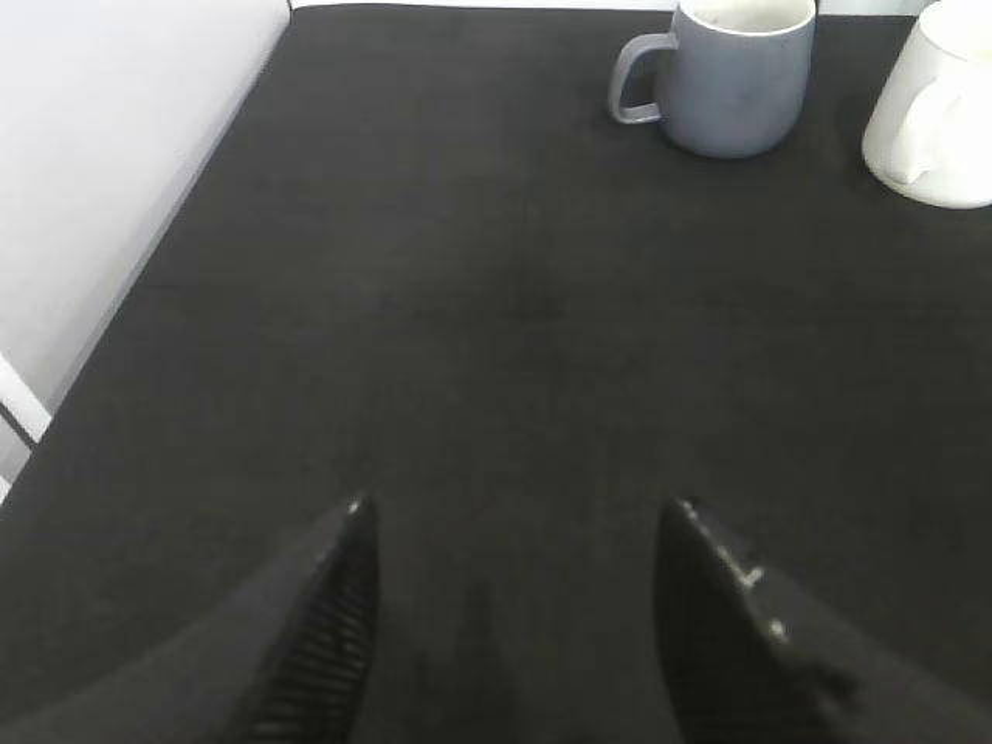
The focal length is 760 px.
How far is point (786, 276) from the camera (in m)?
0.404
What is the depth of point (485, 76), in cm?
54.8
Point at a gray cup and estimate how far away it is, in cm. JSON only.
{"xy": [726, 70], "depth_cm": 43.2}
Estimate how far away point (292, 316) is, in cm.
39.5
